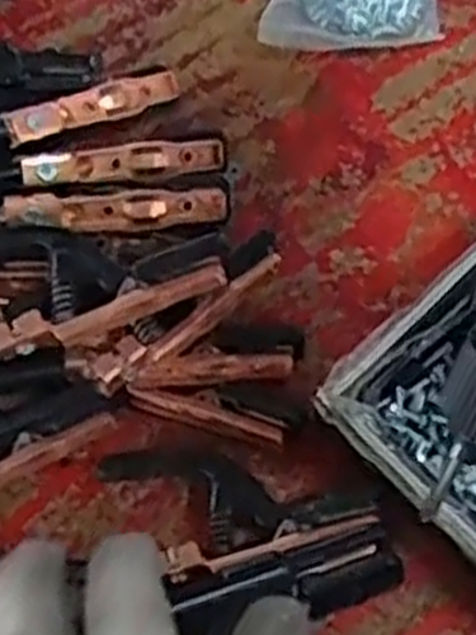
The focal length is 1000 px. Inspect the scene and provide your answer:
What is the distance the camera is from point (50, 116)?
46.4 cm

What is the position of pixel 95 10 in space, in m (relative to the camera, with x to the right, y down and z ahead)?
(-0.078, -0.168, 0.551)

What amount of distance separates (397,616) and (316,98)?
260 mm

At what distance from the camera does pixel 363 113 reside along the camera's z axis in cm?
51.3

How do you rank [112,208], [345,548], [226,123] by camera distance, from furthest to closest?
[226,123] > [112,208] > [345,548]

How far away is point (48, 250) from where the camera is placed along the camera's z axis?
418 mm

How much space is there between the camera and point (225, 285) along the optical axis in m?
0.422

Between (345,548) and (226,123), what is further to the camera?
(226,123)

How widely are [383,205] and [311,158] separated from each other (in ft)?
0.149

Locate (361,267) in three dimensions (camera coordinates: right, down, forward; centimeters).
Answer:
(5.9, -2.4, 48.0)

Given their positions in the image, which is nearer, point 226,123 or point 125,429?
point 125,429

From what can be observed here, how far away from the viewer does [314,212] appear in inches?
19.35

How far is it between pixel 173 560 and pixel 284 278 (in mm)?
143

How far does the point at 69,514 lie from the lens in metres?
0.434

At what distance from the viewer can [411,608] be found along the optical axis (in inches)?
16.20

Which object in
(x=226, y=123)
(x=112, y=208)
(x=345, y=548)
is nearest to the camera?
(x=345, y=548)

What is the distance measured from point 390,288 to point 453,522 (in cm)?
13.1

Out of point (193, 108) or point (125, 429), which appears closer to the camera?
point (125, 429)

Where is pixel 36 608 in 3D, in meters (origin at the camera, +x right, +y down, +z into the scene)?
(-0.062, 0.090, 0.320)

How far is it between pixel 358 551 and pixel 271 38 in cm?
27.0

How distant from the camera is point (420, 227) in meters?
0.485

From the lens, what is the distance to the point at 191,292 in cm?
41.8

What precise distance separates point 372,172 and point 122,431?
18.0 cm
